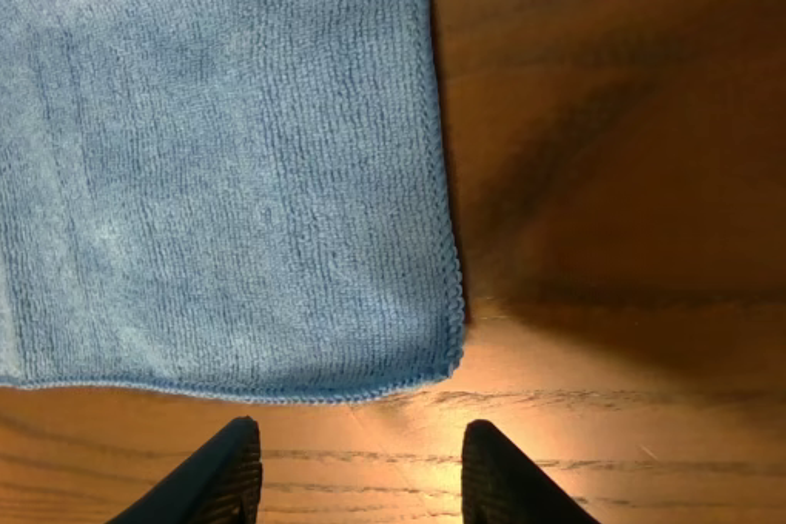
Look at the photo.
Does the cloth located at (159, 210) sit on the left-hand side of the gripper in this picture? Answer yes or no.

Yes.

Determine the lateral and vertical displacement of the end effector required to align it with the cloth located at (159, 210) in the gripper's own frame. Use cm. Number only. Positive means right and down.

[-6.1, -2.6]

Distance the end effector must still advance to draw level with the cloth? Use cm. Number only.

7.5

